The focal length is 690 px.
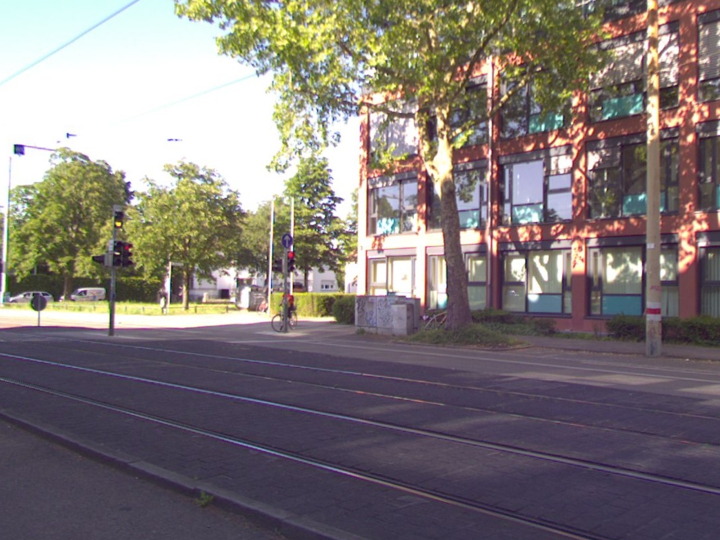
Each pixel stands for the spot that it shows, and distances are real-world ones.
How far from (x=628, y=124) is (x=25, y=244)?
52.5 metres

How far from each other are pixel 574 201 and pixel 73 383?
2204cm

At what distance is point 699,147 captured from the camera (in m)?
20.1

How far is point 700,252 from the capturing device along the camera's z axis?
20.0 m

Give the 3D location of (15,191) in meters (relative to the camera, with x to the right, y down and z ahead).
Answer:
(-27.82, -6.18, 57.99)

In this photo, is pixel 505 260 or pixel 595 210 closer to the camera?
pixel 595 210

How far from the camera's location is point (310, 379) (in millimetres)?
11293

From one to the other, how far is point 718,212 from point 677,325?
356cm

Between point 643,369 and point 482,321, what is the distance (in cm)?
934

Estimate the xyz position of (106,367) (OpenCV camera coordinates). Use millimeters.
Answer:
(-4698, 1772, 13229)

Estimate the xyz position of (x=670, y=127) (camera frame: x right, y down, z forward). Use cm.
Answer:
(954, -423, 2049)

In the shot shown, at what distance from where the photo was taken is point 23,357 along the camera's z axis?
15300mm

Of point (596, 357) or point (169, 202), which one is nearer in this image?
point (596, 357)

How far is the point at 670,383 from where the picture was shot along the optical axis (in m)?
11.9

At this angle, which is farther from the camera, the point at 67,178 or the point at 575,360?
the point at 67,178

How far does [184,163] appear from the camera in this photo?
140 ft

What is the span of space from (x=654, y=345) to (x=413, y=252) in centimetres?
1369

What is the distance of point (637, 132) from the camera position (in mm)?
21387

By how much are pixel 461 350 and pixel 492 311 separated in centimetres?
637

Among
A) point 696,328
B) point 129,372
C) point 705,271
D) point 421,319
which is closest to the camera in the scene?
point 129,372

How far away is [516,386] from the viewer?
1019 centimetres

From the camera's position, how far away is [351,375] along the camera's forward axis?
39.4 feet

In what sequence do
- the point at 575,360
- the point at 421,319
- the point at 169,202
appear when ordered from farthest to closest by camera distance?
the point at 169,202, the point at 421,319, the point at 575,360
